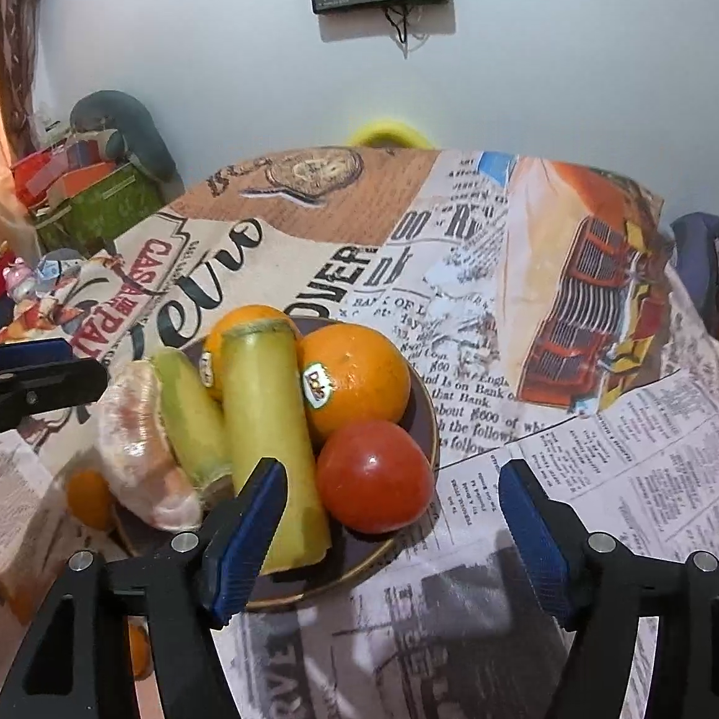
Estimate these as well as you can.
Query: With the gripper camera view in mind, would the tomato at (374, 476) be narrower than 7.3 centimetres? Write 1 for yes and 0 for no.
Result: 1
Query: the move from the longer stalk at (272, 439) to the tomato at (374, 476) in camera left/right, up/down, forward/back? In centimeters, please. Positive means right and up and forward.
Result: 4.2, -1.3, -0.6
